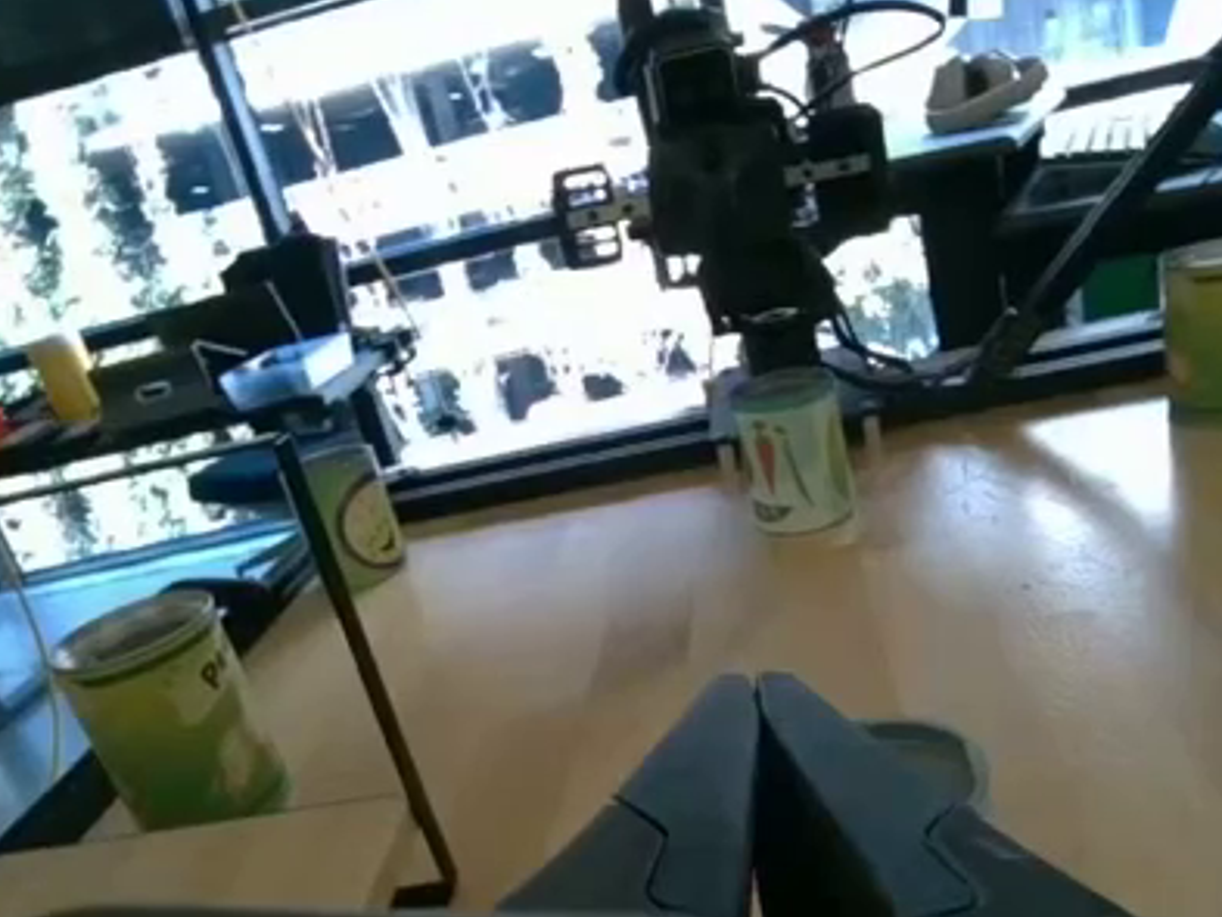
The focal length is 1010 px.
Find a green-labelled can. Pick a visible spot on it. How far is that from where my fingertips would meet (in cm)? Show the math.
Where the fingertips would meet: at (745, 718), depth: about 11.0 cm
Green-labelled can: at (791, 449), depth: about 59.7 cm
Ahead = object depth - fingertip depth = 59.7 - 11.0 = 48.7 cm
Right of the fingertips: about 7.2 cm
Down from the fingertips: about -7.4 cm
Straight-line distance = sqrt(ahead^2 + right^2 + down^2) = sqrt(48.7^2 + 7.2^2 + (-7.4)^2) = 49.8 cm
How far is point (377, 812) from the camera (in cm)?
35.6
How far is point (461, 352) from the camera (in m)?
3.312
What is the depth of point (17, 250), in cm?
310.1
